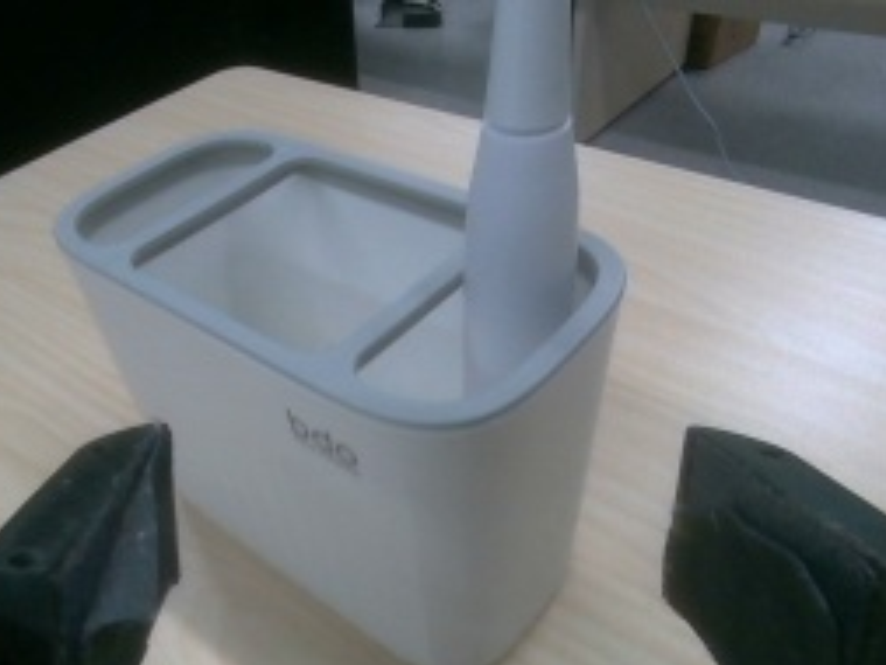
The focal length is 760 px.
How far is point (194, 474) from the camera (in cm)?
25.5
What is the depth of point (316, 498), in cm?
18.9
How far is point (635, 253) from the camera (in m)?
0.364
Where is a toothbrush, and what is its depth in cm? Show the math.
Pixel: (527, 194)
Edges: (471, 196), (576, 199)
Apparent size = √((576 − 471)² + (199 − 196)²) = 105 px
Actual size ≈ 2.0 cm
Depth = focal length × actual size / apparent size = 760 × 2.0 / 105 = 14.5 cm
